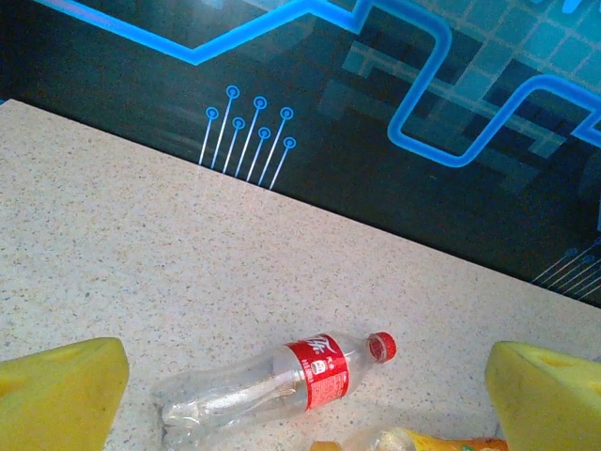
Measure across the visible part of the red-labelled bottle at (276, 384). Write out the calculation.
Real span ≈ 5.9 cm
Endpoints: (267, 349), (286, 417)
Span in pixels = sqrt((286 - 267)^2 + (417 - 349)^2) = 71 px
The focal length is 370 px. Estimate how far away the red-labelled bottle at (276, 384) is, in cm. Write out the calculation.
Depth = focal length * real span / span in pixels = 370 * 5.9 / 71 = 30.7 cm
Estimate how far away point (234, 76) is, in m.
0.45
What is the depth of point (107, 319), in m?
0.34
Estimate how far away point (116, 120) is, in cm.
50.3
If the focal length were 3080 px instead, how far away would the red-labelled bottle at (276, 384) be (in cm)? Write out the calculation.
Depth = focal length * real span / span in pixels = 3080 * 5.9 / 71 = 255.9 cm
